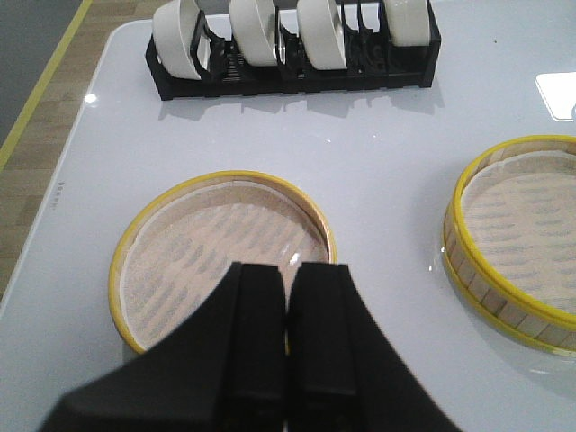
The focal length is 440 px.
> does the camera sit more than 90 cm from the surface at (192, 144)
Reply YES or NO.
NO
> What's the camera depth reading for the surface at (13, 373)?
Looks like 44.0 cm.
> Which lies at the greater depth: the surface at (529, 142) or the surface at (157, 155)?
Probably the surface at (157, 155).
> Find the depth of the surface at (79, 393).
Estimated at 6.4 cm.
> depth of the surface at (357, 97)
It's about 64.2 cm away.
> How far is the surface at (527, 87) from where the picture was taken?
That's 62.4 cm.
